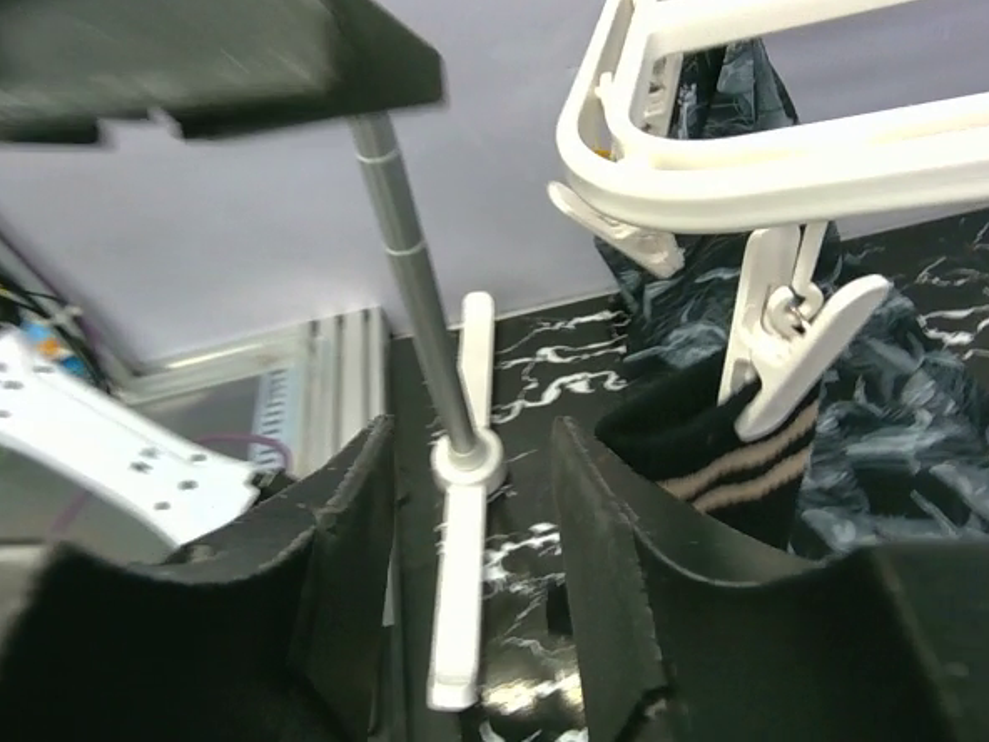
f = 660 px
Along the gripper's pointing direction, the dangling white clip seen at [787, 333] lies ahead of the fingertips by 38 millimeters.
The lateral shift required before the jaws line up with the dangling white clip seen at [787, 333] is 87 millimeters right.
